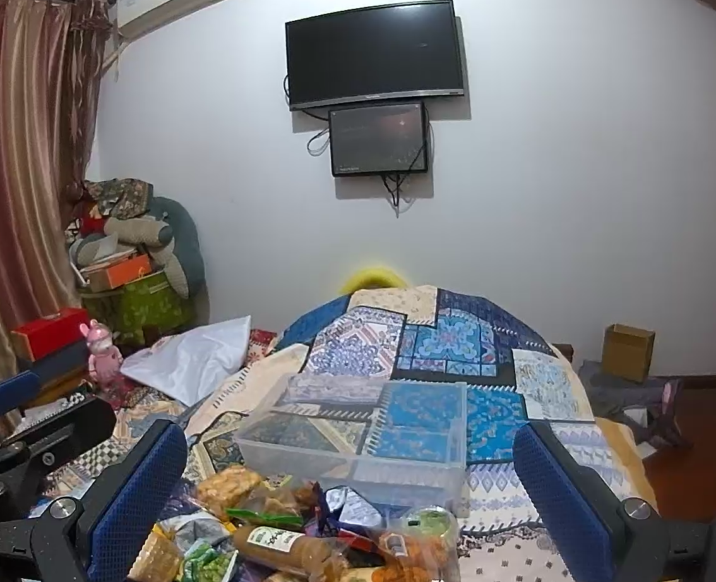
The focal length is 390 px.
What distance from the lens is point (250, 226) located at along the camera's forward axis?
177.7 centimetres

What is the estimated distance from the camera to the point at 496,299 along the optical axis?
157.9 cm

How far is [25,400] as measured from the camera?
0.543ft

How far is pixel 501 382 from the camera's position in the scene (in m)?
0.66

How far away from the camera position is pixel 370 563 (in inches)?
11.05

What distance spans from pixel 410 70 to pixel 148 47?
4.928 feet

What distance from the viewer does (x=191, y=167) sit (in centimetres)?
177.5

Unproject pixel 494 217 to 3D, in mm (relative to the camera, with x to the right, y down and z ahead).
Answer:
(549, -299, 1490)

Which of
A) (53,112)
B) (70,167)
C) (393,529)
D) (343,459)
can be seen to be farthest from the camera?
(70,167)

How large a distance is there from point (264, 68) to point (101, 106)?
1170 mm

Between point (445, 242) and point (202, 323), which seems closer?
point (445, 242)

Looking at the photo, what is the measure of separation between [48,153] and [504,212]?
222.3cm

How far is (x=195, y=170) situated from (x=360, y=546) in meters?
1.89

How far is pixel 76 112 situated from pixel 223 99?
0.93 metres

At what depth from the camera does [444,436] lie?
0.48m

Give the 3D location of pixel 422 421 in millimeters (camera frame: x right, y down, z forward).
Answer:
(92, 182, 522)

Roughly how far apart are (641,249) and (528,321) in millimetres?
611

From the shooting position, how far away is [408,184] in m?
1.55

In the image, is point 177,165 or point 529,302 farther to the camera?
point 177,165

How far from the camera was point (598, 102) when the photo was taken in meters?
1.23

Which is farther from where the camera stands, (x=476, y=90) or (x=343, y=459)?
(x=476, y=90)

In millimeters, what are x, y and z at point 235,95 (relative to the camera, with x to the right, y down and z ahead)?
(-570, -935, 1622)

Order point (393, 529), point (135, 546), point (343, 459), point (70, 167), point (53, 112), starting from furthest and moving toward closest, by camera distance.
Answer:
point (70, 167)
point (53, 112)
point (343, 459)
point (393, 529)
point (135, 546)
